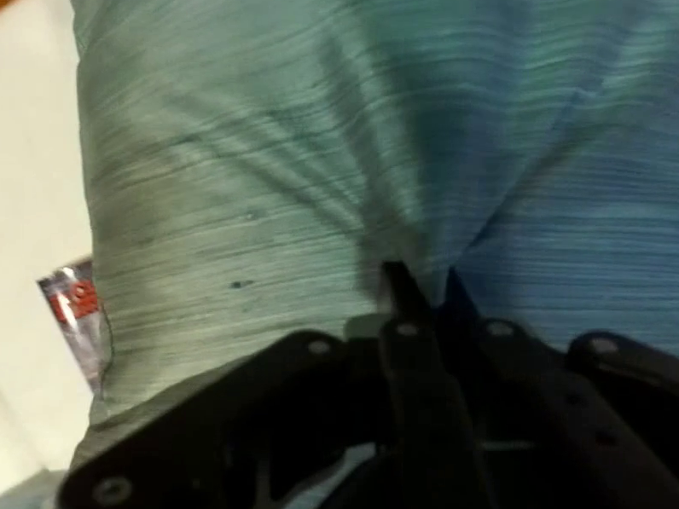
Operator: Pixel 67,409 is how far from the camera?
Robot: 61.5 cm
Operator: Checking: how far is pixel 139,450 from my camera right now?
Robot: 9.1 cm
Operator: Which one is less deep in the scene, pixel 8,477 or pixel 114,497?
Robot: pixel 114,497
Operator: Give me the depth of pixel 482,337.
Robot: 12.8 cm
